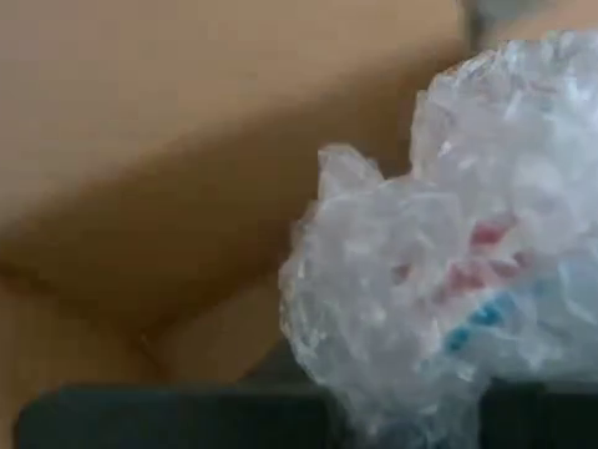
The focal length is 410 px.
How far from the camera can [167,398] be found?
0.113ft

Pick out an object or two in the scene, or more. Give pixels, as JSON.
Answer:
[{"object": "bubble-wrapped mug", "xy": [517, 237]}]

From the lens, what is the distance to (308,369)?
0.197 feet

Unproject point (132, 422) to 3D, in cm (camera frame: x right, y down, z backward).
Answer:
(-1.4, 1.7, -3.5)

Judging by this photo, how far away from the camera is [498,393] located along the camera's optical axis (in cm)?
4.1

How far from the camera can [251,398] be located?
34 mm

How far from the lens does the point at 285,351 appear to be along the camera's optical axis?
0.067 metres

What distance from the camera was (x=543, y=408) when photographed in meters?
0.034

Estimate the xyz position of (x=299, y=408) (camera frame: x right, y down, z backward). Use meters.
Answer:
(0.000, 0.016, -0.034)

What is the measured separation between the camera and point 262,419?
0.035 metres

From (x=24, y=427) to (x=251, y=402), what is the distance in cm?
2.0

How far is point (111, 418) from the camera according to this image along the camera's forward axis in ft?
0.116
